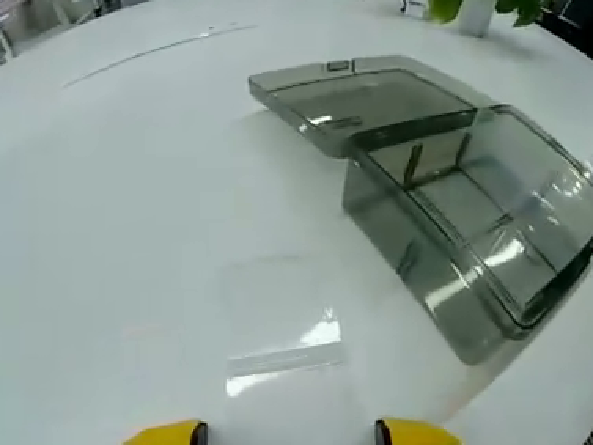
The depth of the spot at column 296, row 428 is 4 in.
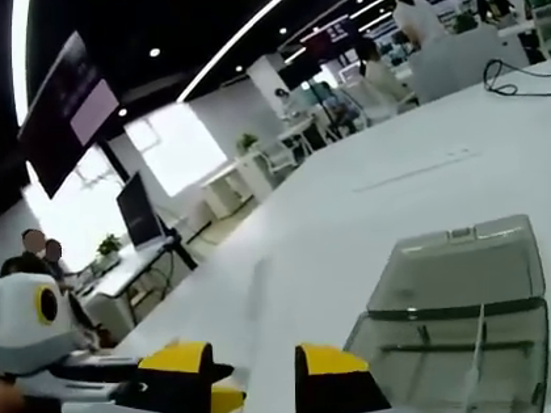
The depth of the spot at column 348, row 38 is 92 in.
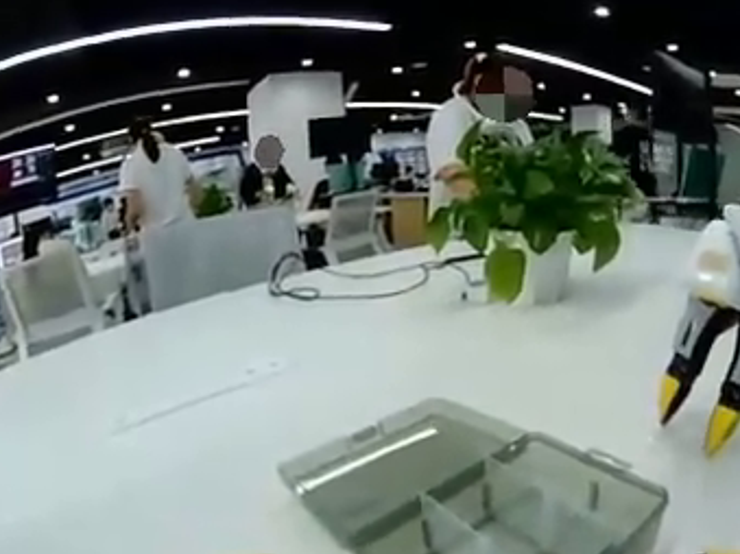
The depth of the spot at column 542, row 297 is 29 in.
